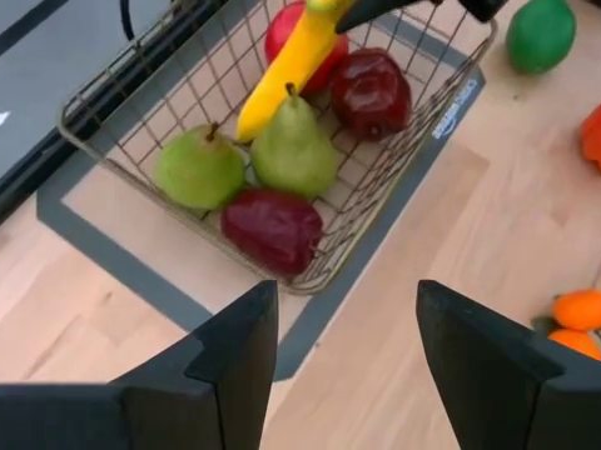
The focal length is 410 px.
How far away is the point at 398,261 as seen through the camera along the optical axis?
1.242 ft

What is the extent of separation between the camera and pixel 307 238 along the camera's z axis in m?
0.328

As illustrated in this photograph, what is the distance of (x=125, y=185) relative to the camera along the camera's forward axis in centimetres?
39.2

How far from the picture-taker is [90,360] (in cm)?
33.9

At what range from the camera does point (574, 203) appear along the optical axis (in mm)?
406

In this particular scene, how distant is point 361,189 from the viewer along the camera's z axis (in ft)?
1.311

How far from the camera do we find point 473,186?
408 mm

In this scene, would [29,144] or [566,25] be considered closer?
[566,25]

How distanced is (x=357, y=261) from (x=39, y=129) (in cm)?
139.7

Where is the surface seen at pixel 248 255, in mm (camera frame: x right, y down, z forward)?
(-43, 25, 337)

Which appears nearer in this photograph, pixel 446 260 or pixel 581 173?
pixel 446 260

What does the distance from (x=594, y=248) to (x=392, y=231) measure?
0.666ft

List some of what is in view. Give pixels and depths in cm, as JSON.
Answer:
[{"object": "yellow banana", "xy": [287, 63], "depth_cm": 29.5}]

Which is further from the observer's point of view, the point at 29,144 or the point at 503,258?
the point at 29,144

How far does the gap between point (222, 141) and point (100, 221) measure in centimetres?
15.0

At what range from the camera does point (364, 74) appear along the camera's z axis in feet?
1.172

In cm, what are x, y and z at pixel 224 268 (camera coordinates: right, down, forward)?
(-6.9, 3.9, 37.0)

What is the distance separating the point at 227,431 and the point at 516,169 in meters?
0.435
